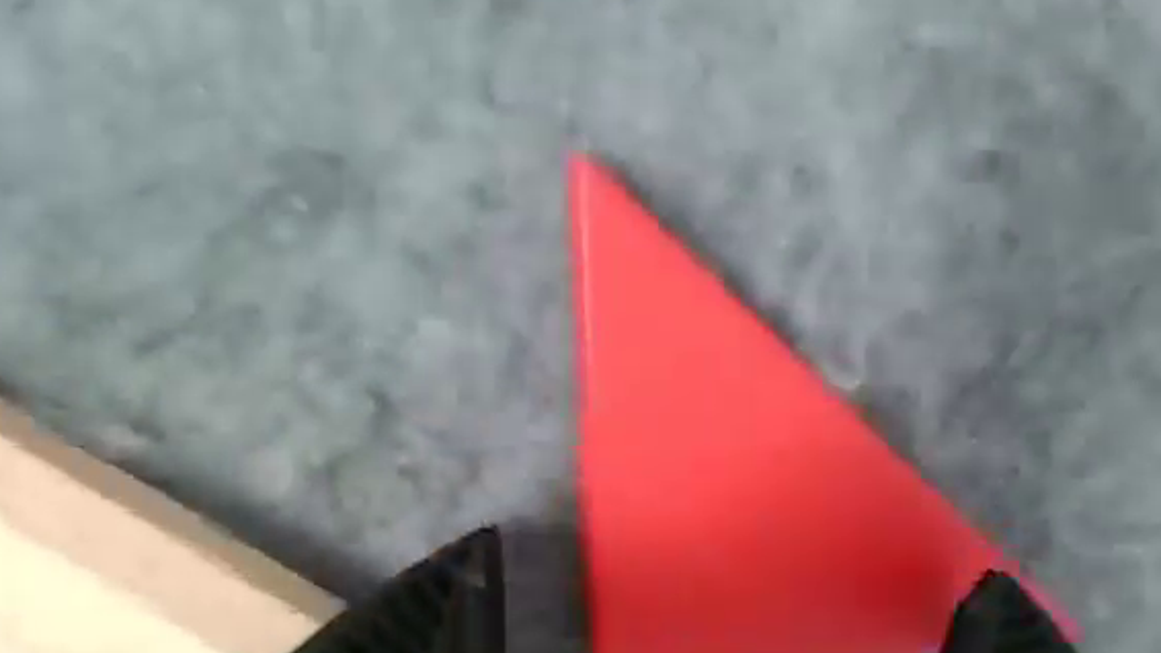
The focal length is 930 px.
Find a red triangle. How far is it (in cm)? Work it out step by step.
Pixel: (762, 536)
Opposite edges: (587, 581), (799, 360)
Span in the image = sqrt((799 - 587)^2 + (581 - 360)^2) = 306 px
True span: about 4.0 cm
Depth = focal length * true span / span in the image = 930 * 4.0 / 306 = 12.2 cm
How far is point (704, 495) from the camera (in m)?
0.122
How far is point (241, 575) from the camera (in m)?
0.111
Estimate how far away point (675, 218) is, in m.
0.118
